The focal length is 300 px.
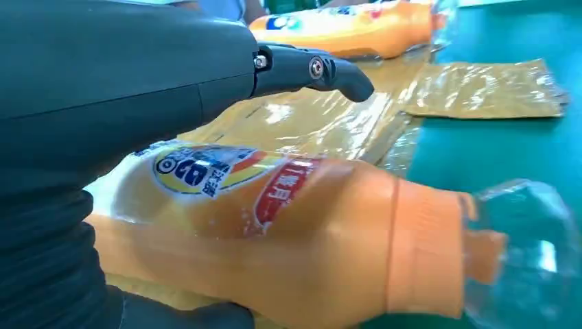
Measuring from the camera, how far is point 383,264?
0.098m

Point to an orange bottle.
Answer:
[275,226]

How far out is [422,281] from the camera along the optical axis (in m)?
0.098

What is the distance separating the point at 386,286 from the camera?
0.098 metres

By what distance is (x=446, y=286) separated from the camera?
3.82 inches

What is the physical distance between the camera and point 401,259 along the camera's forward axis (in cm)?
9.8
